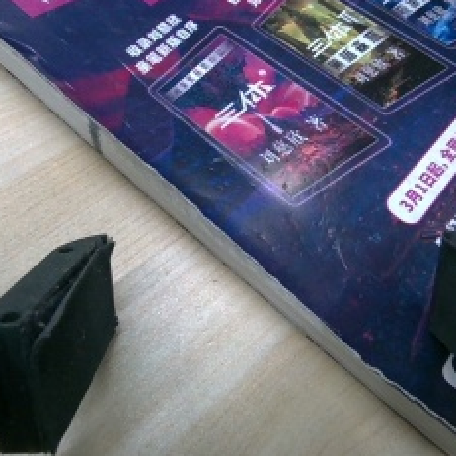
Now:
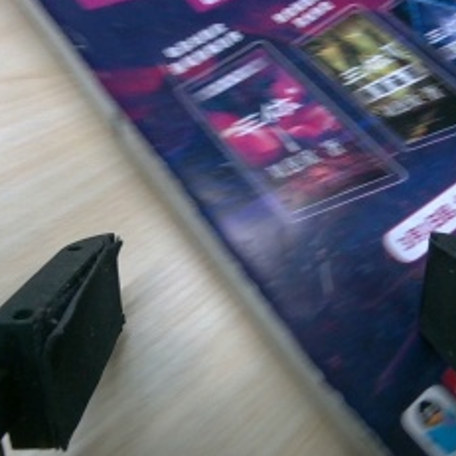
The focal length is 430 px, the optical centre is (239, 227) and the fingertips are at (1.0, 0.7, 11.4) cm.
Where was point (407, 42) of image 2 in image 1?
[360, 6]
